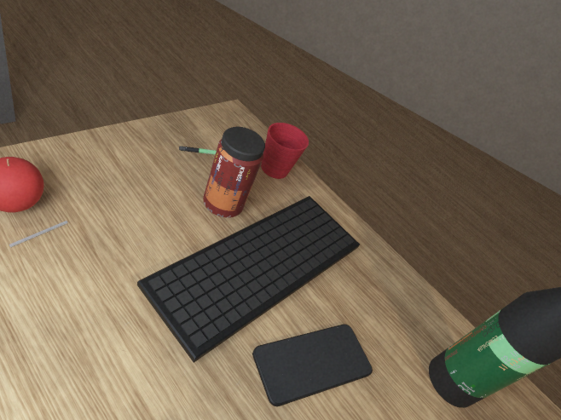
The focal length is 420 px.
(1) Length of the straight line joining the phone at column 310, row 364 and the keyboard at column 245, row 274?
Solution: 15.2 centimeters
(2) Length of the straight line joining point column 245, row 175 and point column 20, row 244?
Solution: 31.8 centimeters
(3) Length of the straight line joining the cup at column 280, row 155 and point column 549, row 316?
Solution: 46.1 centimeters
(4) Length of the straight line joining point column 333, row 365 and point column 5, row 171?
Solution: 49.9 centimeters
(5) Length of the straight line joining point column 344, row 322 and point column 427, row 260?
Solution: 152.1 centimeters
